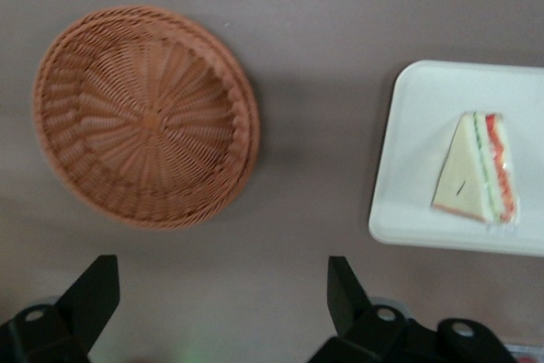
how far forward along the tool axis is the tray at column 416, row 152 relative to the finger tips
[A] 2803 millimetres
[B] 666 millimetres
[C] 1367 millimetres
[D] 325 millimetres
[D]
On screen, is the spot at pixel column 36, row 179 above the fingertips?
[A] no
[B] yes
[B]
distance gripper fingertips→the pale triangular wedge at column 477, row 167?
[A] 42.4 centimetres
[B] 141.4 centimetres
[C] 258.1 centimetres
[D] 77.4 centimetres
[A]
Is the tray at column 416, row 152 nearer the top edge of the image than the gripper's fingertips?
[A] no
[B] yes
[B]
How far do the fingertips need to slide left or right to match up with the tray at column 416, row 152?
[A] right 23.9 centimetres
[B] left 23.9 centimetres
[A]
